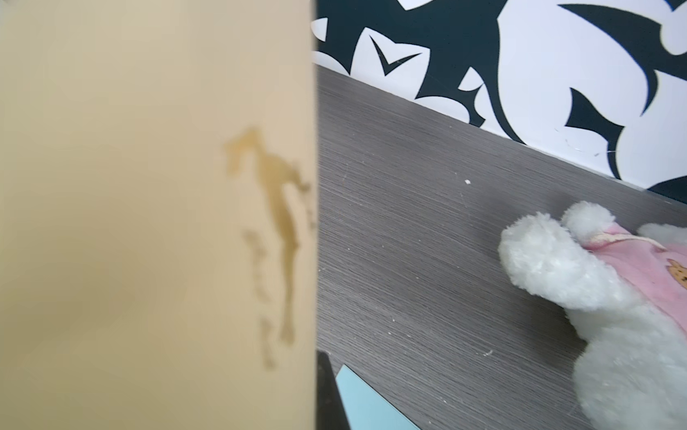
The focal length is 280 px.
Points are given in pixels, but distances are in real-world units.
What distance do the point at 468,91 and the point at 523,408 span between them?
0.399m

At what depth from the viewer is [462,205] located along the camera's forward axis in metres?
0.399

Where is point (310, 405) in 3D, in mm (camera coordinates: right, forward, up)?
(-9, 72, -46)

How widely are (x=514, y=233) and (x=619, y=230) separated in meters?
0.159

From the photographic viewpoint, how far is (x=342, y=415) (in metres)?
0.067

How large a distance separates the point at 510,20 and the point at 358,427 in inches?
19.01

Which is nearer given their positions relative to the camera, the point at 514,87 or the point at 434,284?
the point at 434,284

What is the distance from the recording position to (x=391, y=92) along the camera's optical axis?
500mm

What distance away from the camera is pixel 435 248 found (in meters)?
0.364

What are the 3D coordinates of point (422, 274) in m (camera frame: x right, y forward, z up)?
(0.094, 0.347, -0.067)

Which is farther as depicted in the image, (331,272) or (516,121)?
(516,121)

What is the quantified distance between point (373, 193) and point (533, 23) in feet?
0.931

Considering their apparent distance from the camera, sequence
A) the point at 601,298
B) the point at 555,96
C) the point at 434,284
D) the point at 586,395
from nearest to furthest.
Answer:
the point at 586,395 → the point at 601,298 → the point at 434,284 → the point at 555,96

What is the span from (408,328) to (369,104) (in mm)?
326

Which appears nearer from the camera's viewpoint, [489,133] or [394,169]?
[394,169]

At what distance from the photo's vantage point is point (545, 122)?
45.6cm

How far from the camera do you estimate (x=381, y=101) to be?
471 mm

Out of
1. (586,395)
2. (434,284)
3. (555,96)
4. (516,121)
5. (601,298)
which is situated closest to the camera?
(586,395)

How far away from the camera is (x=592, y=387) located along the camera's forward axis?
23.9 centimetres

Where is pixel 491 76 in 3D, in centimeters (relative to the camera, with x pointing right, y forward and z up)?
(21.8, 43.0, 19.3)

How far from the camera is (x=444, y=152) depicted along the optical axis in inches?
17.21

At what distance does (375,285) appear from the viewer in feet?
1.092

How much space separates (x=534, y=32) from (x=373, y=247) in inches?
13.10
